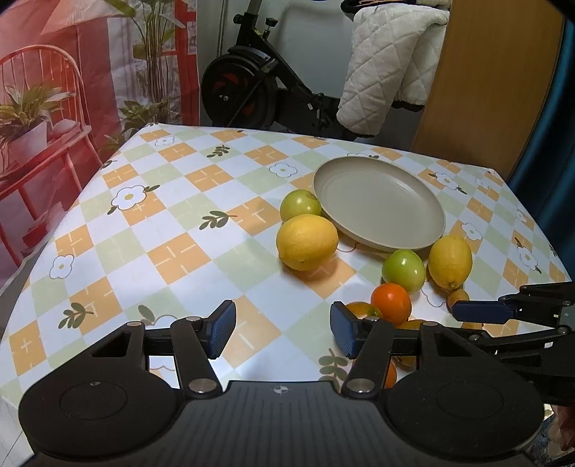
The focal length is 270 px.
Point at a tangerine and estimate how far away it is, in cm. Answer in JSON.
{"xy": [390, 297], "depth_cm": 23.5}
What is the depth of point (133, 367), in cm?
6.3
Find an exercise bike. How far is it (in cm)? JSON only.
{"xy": [242, 95], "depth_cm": 115.2}
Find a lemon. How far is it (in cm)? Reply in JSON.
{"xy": [306, 242], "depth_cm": 25.3}
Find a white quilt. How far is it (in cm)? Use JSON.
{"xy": [396, 39], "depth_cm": 57.8}
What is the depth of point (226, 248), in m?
0.299
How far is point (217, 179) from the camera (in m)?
0.386
